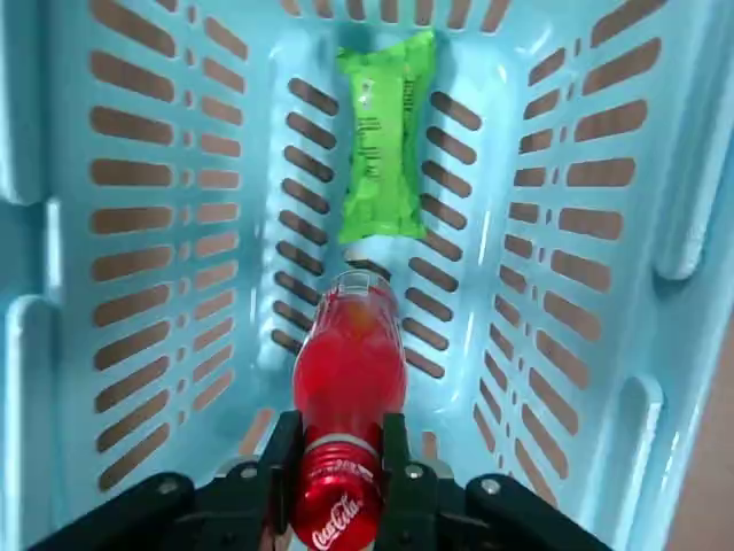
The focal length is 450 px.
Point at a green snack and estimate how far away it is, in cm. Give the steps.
Position in the image: (380, 142)
Opposite edges: (387, 47), (388, 236)
Size in the image = sqrt((388 - 387)**2 + (236 - 47)**2) = 189 px
Actual size ~ 11.3 cm
Depth = focal length * actual size / size in the image = 450 * 11.3 / 189 = 26.9 cm
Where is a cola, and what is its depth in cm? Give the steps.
Position in the image: (344, 355)
Opposite edges: (299, 410), (398, 410)
Size in the image = 398 - 299 = 99 px
Actual size ~ 3.7 cm
Depth = focal length * actual size / size in the image = 450 * 3.7 / 99 = 16.8 cm
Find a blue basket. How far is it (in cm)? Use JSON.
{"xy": [52, 343], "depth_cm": 16.0}
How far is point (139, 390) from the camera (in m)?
0.212
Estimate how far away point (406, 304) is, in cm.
31.7
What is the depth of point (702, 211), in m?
0.127
